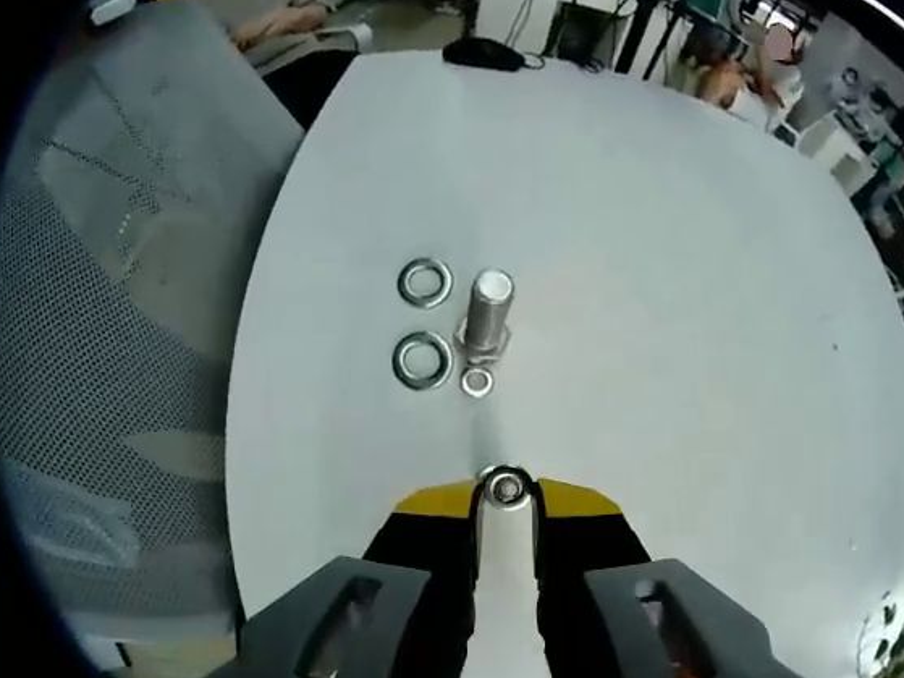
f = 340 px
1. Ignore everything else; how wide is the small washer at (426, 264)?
35mm
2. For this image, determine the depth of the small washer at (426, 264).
225mm
